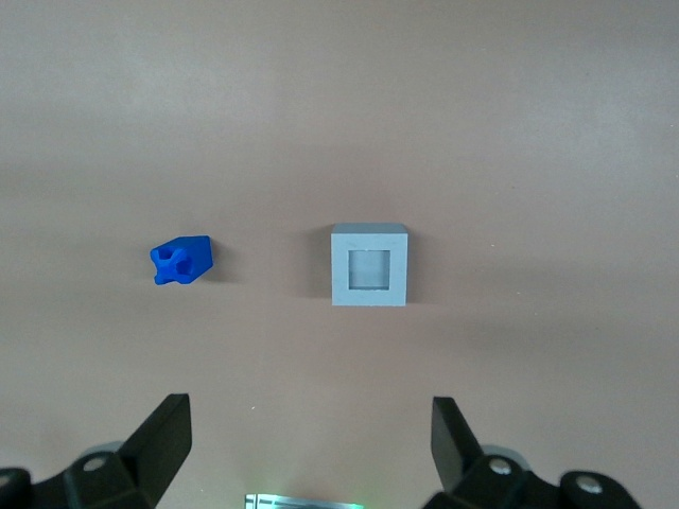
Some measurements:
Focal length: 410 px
### Which is closer to where the photo was taken from, point (563, 435) or point (129, 60)?
point (129, 60)

### What is the depth value of point (330, 315) in cm? Just the number.
58.9

### How far apart, point to point, are point (194, 208) and point (129, 60) in cm? Just the number.
20.0

### I'm checking: point (619, 158) further than 120 centimeters from the camera?
No

